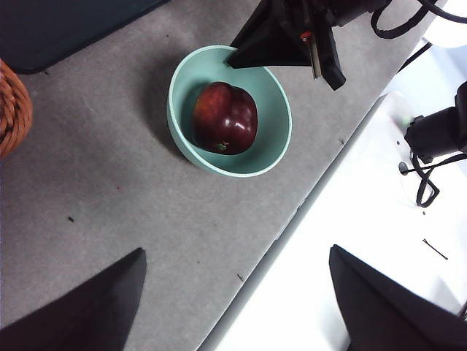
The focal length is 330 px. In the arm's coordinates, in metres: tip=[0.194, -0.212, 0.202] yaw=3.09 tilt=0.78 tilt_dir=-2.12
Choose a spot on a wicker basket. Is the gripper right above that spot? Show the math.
Wicker basket: pixel (15, 100)
Spot straight below the gripper: (148, 270)
Offset right in the picture ≈ -0.102 m
Offset up in the picture ≈ 0.098 m
Picture right, in the arm's axes = (cos(yaw), sin(yaw)) = (cos(3.09), sin(3.09)) = (-0.999, 0.052)
Picture up, in the arm's axes = (-sin(yaw), cos(yaw)) = (-0.052, -0.999)
Move = offset right × picture right + offset up × picture up = -0.102 × (-0.999, 0.052) + 0.098 × (-0.052, -0.999) = (0.097, -0.103) m
Target = tip + move = (0.194, -0.212) + (0.097, -0.103) = (0.291, -0.315) m
Distance to move = √(0.097² + (-0.103)²) = 0.141 m
Lined up (within 0.02 m)? 0.141 ≥ 0.02, so no
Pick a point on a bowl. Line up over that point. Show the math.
Bowl: pixel (203, 67)
Spot straight below the gripper: (148, 270)
Offset right in the picture ≈ 0.028 m
Offset up in the picture ≈ 0.180 m
Picture right, in the arm's axes = (cos(yaw), sin(yaw)) = (cos(3.09), sin(3.09)) = (-0.999, 0.052)
Picture up, in the arm's axes = (-sin(yaw), cos(yaw)) = (-0.052, -0.999)
Move = offset right × picture right + offset up × picture up = 0.028 × (-0.999, 0.052) + 0.180 × (-0.052, -0.999) = (-0.037, -0.178) m
Target = tip + move = (0.194, -0.212) + (-0.037, -0.178) = (0.157, -0.390) m
Distance to move = √((-0.037)² + (-0.178)²) = 0.182 m
Already lined up (within 0.02 m)? 0.182 ≥ 0.02, so no
